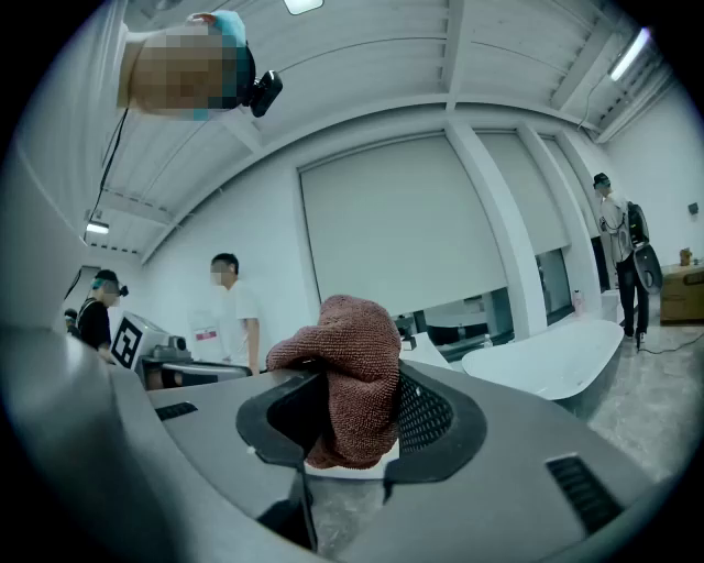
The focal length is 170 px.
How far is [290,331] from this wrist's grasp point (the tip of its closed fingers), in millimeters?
1310

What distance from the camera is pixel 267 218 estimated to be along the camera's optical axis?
1.374 m

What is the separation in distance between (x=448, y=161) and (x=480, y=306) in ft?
4.864

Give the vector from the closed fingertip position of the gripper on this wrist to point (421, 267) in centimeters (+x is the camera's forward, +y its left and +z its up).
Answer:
(109.1, -49.3, 14.9)

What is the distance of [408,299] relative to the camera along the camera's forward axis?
1.193 meters

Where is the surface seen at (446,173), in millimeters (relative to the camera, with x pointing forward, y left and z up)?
(1221, -788, 951)

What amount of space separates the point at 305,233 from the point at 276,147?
91.2cm

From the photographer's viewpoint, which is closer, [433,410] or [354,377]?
[433,410]

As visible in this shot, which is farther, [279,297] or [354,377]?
[279,297]

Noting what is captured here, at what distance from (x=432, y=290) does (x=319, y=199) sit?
1250 millimetres

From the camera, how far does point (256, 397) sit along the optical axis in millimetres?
55

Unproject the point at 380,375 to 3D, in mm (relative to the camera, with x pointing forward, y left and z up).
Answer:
(86, -13, -53)

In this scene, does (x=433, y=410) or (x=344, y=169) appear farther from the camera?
(x=344, y=169)

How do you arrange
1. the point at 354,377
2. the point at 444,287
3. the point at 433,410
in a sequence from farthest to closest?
the point at 444,287
the point at 354,377
the point at 433,410

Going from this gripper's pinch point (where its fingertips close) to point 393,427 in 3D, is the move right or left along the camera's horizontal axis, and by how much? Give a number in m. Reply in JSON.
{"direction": "right", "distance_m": 0.029}

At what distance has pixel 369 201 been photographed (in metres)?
1.333

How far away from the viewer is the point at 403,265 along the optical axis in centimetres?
122.8

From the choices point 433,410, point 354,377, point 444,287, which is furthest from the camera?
point 444,287

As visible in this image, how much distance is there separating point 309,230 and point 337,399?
1.491 metres

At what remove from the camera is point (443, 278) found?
115.8cm

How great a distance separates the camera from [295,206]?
1.341m

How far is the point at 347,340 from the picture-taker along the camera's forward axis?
88 millimetres

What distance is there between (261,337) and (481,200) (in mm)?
2245

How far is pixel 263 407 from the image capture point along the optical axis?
0.050 m

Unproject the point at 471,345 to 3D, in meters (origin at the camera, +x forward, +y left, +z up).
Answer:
(1.313, -1.063, -0.608)

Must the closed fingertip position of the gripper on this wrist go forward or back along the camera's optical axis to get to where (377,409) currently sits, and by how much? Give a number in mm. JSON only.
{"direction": "back", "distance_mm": 27}

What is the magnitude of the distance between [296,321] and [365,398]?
4.235ft
